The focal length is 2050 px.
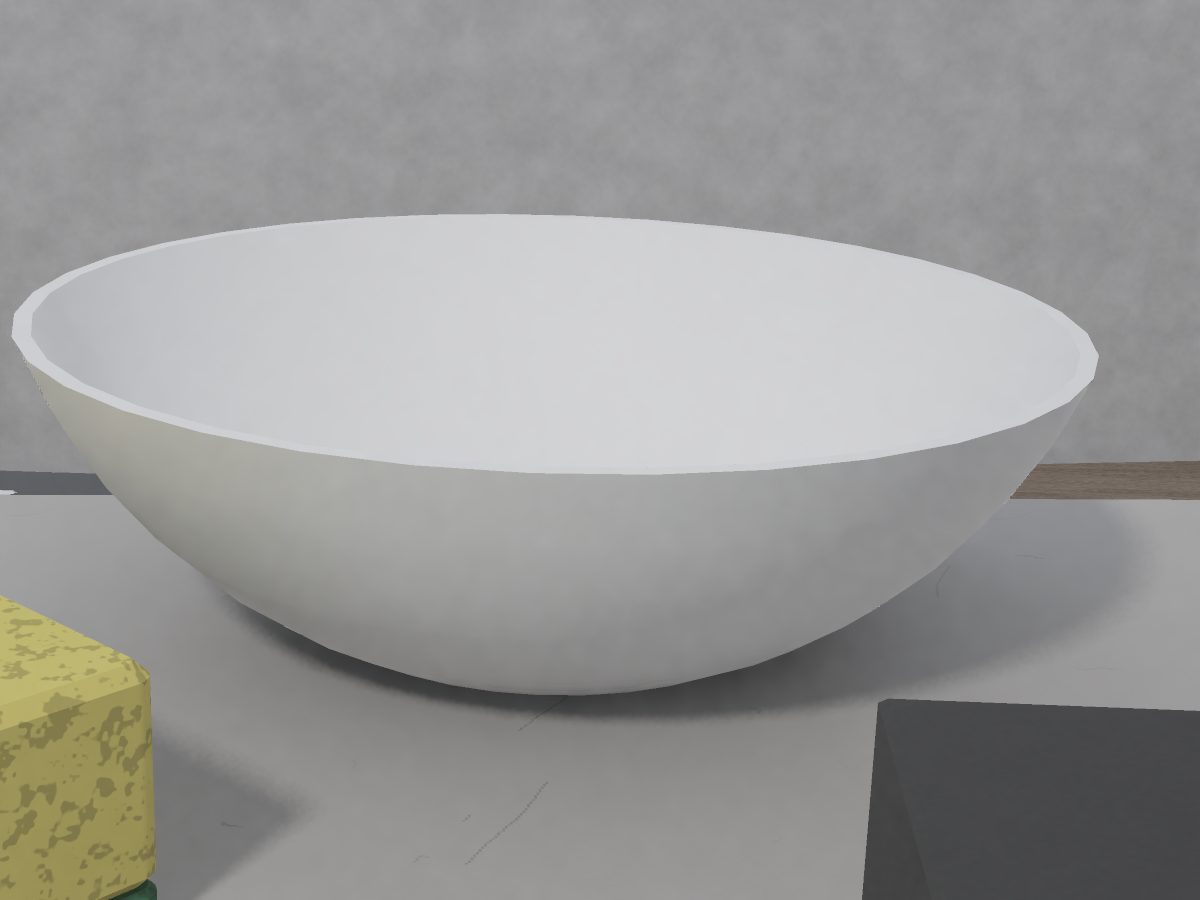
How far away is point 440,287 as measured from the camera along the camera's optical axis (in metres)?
0.437

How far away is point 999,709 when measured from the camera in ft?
0.604

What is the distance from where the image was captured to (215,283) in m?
0.408

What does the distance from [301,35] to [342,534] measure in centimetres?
240.9

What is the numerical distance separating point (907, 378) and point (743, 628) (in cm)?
11.4

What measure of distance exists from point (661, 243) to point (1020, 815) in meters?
0.287

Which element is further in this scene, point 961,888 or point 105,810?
point 105,810

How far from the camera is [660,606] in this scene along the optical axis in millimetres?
292

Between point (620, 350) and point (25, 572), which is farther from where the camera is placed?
point (620, 350)

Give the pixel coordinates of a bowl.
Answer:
(554, 390)

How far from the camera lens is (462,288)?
0.438m

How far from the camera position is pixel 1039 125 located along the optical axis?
2.815 metres

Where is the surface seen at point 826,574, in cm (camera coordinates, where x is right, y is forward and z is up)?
(3.3, 29.7, -1.8)

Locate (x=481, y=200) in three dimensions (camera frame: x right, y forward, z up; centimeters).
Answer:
(-15.7, 271.0, 33.1)

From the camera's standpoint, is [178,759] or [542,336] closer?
[178,759]

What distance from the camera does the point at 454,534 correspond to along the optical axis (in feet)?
0.914

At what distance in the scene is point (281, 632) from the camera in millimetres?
355

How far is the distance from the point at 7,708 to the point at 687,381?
217mm
